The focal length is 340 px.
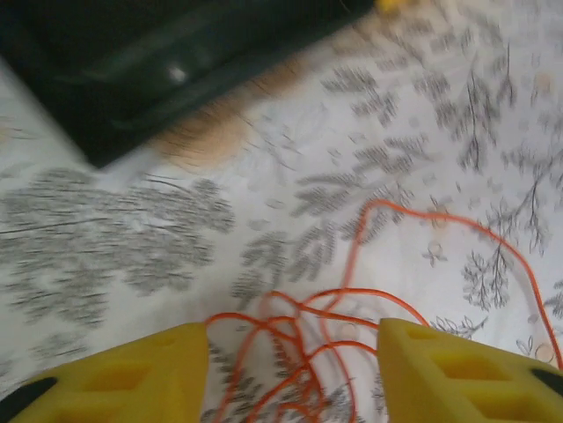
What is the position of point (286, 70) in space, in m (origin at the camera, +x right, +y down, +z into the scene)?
(0.001, -0.062, 0.151)

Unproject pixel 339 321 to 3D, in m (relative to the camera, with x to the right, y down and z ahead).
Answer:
(0.021, 0.042, 0.133)

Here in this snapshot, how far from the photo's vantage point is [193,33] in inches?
4.03

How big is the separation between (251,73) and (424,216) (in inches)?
3.64

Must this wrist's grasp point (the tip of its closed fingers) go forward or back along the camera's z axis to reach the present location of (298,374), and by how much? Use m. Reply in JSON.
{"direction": "forward", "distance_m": 0.033}

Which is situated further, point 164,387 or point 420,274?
point 420,274

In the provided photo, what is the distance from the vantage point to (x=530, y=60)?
0.575 feet

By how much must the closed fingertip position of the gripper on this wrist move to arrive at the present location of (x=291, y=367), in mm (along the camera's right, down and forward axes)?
(1, 23, 33)

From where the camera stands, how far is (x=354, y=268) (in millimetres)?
138

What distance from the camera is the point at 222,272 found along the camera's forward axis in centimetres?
13.0

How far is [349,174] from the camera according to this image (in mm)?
146

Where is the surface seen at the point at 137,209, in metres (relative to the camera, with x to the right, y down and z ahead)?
(-0.056, -0.001, 0.129)

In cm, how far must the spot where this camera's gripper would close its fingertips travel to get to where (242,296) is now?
4.0

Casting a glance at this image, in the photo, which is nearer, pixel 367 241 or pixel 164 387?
pixel 164 387

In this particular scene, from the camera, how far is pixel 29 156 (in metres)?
0.127

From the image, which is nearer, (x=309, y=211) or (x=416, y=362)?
(x=416, y=362)

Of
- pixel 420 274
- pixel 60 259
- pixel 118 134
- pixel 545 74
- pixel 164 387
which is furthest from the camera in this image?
pixel 545 74

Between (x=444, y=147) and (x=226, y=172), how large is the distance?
0.100 meters

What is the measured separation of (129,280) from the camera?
0.406ft

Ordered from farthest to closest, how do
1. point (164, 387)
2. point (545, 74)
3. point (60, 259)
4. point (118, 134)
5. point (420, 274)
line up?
1. point (545, 74)
2. point (420, 274)
3. point (60, 259)
4. point (118, 134)
5. point (164, 387)

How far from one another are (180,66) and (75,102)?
3.2 cm

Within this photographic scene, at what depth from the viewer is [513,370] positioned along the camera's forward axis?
0.064 meters

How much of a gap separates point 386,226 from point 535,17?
148 mm

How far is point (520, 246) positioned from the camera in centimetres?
15.2

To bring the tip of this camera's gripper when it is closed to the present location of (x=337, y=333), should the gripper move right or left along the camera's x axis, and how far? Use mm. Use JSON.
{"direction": "right", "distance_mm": 19}

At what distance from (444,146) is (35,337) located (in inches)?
7.05

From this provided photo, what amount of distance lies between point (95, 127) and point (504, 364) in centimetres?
11.5
